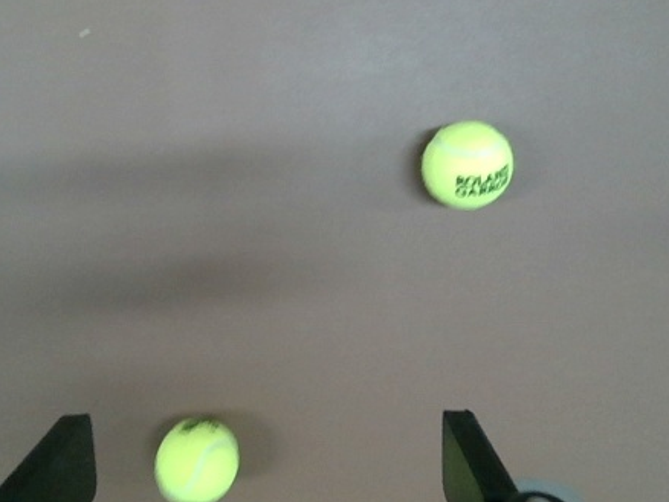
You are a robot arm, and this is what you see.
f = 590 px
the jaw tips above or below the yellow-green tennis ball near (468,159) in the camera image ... Below.
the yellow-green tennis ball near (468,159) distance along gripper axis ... 11.2 inches.
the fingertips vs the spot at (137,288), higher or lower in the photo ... Lower.
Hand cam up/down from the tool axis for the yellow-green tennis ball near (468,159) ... Up.
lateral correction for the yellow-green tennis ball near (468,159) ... Right.
